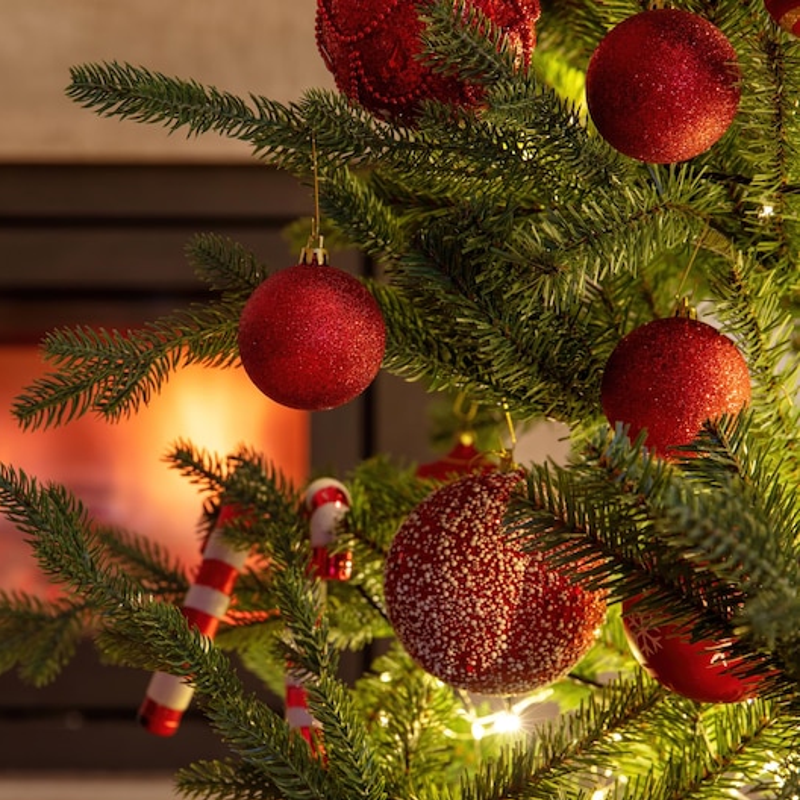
Seen from the camera, of the red and white candy cane located at <325, 567> and the gold hanging string located at <315, 232> the further one is the red and white candy cane.
End to end, the red and white candy cane located at <325, 567> spans about 0.12 m.
The large textured red bauble located at <482, 594> measures 0.09 m across.
The Euclidean distance from the gold hanging string located at <315, 232> to the red and white candy cane located at <325, 567> measures 0.17 m.
